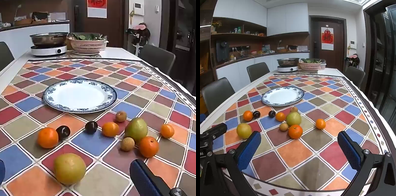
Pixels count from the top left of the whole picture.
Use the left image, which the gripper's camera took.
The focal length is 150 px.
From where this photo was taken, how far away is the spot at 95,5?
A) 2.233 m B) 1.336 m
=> A) 2.233 m
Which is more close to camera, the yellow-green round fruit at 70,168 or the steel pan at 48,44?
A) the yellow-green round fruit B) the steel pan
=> A) the yellow-green round fruit
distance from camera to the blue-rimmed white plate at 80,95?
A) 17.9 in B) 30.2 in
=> A) 17.9 in
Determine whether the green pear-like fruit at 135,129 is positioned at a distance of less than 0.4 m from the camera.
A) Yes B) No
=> A) Yes
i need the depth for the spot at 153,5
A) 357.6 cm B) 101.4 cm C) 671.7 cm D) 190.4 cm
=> D) 190.4 cm
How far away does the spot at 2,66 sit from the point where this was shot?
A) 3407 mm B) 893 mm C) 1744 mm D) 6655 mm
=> B) 893 mm
